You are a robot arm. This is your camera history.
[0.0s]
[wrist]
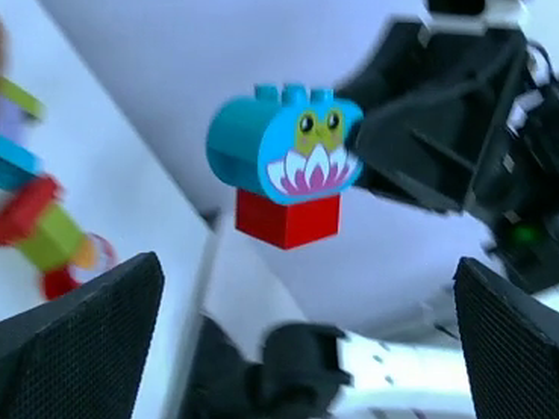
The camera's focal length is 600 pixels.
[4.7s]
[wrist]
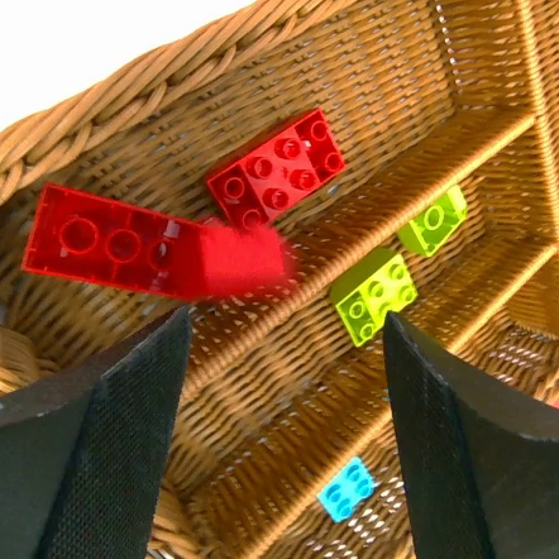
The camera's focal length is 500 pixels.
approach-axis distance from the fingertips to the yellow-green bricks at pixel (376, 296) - 7 centimeters
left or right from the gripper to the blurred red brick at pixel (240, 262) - left
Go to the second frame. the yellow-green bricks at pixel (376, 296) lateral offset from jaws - 4 centimeters right
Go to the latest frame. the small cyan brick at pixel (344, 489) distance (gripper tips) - 18 centimeters
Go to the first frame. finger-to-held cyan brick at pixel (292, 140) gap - 9 centimeters
